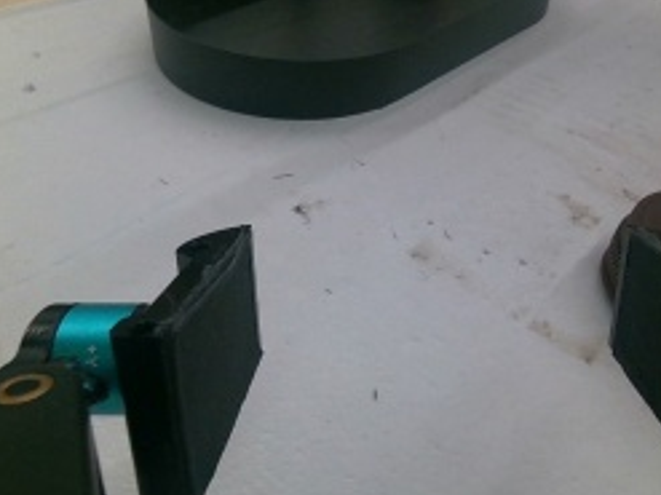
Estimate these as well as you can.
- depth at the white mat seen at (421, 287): 21 centimetres
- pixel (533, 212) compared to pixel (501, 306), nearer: Pixel (501, 306)
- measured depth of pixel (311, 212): 23 centimetres
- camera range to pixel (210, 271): 9 centimetres
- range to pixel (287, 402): 17 centimetres
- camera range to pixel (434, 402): 17 centimetres
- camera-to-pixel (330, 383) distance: 18 centimetres
